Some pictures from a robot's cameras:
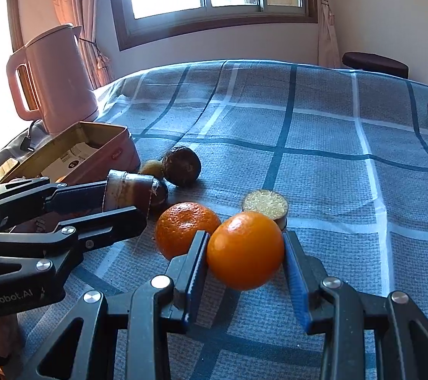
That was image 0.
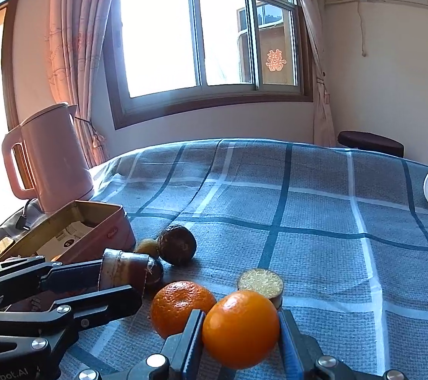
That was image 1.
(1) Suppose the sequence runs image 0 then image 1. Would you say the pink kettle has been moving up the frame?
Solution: No.
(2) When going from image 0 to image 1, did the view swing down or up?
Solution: Up.
